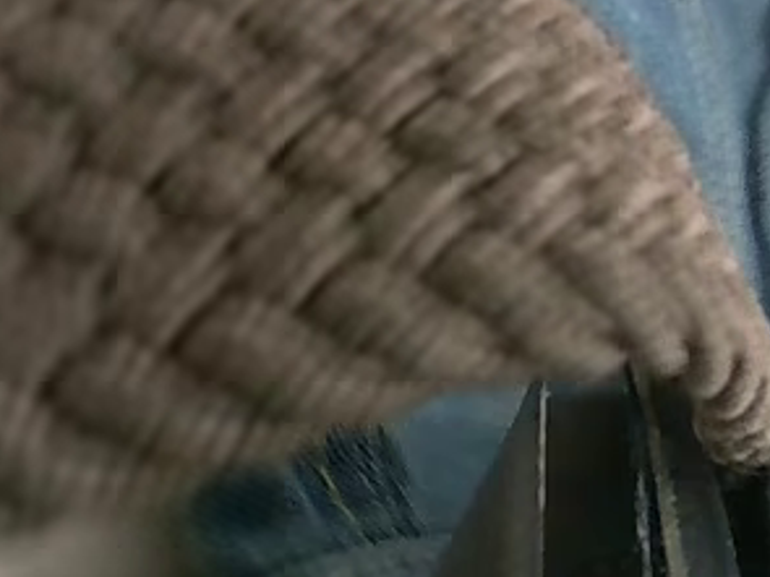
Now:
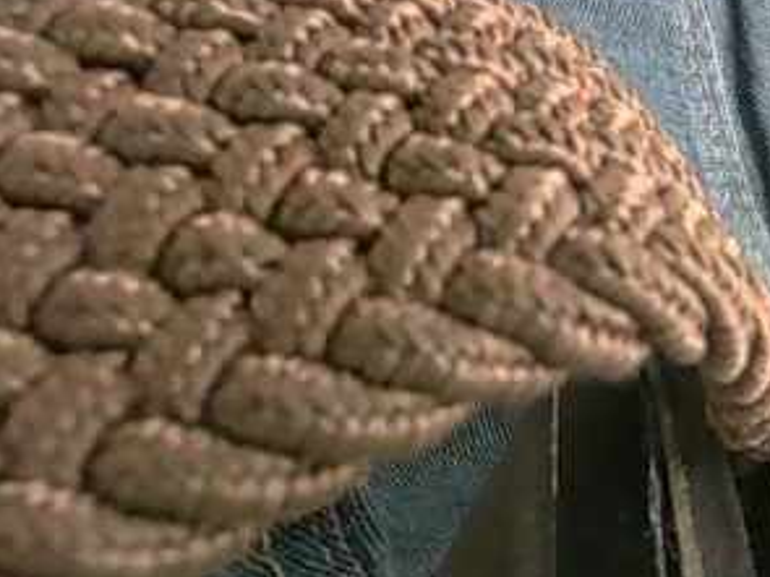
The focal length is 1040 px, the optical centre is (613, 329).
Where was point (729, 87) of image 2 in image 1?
[744, 201]
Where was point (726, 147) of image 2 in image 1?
[736, 250]
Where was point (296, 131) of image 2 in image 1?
moved
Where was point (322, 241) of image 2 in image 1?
moved
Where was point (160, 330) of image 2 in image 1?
moved
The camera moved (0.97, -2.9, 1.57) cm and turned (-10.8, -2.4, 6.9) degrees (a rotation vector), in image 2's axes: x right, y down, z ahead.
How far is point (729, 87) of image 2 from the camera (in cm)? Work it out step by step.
Match in image 1: (744, 201)
Lens distortion: small
Without the rotation = (744, 201) rotated by (10.8, 2.4, -6.9) degrees = (766, -25)
Disparity in y = -25 - 87 = -112 px
Pixels from centre = -25 - 329 = -354 px
Depth = (focal length * move down - pixels from centre * move ahead) / disparity = (1040 * (-2.9) - (-354) * 1.57) / (-112) = (-3016 - (-555.78)) / (-112) = -2460.22 / (-112) = 22.0 cm
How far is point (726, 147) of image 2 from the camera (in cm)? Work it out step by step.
Match in image 1: (736, 250)
Lens distortion: small
Without the rotation = (736, 250) rotated by (10.8, 2.4, -6.9) degrees = (763, 29)
Disparity in y = 29 - 147 = -118 px
Pixels from centre = 29 - 329 = -300 px
Depth = (focal length * move down - pixels from centre * move ahead) / disparity = (1040 * (-2.9) - (-300) * 1.57) / (-118) = (-3016 - (-471)) / (-118) = -2545 / (-118) = 21.6 cm
